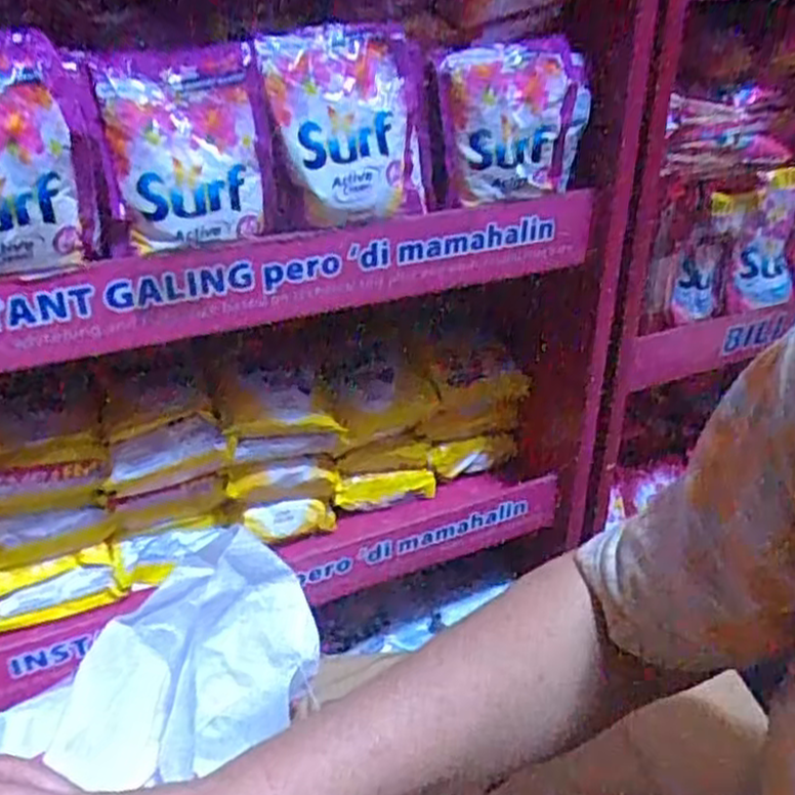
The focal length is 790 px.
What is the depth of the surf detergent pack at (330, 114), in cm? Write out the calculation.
Edges: (341, 23), (341, 226)
True size ≈ 11.5 cm
Size in pixels = 226 - 23 = 203 px
Depth = focal length * true size / size in pixels = 790 * 11.5 / 203 = 44.8 cm
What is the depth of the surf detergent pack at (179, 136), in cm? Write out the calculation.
Edges: (169, 52), (197, 246)
True size ≈ 10.3 cm
Size in pixels = sqrt((197 - 169)^2 + (246 - 52)^2) = 196 px
Depth = focal length * true size / size in pixels = 790 * 10.3 / 196 = 41.5 cm
